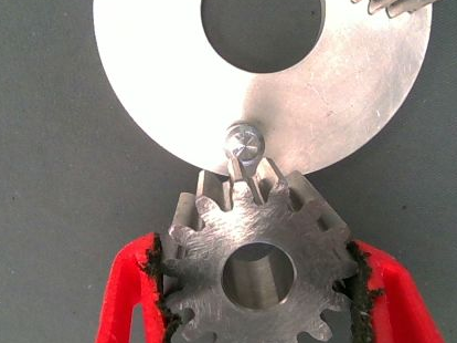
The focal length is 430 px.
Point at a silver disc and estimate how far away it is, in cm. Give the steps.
Position in the image: (318, 110)
Edges: (95, 26), (429, 26)
Size in pixels = 429 - 95 = 334 px
Actual size ≈ 13.5 cm
Depth = focal length × actual size / size in pixels = 430 × 13.5 / 334 = 17.4 cm
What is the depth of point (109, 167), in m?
0.181
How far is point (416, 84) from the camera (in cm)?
18.0
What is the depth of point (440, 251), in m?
0.185
